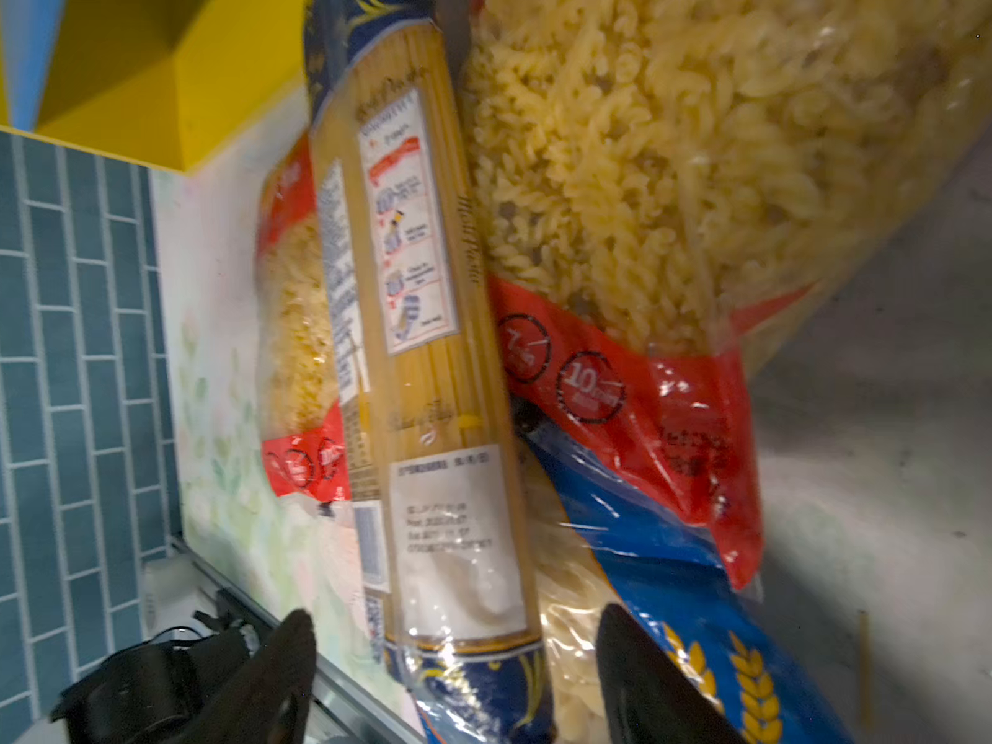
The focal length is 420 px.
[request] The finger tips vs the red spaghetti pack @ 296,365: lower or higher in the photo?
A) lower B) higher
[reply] A
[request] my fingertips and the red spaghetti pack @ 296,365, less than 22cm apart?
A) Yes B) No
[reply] A
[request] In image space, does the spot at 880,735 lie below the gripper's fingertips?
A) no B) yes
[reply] B
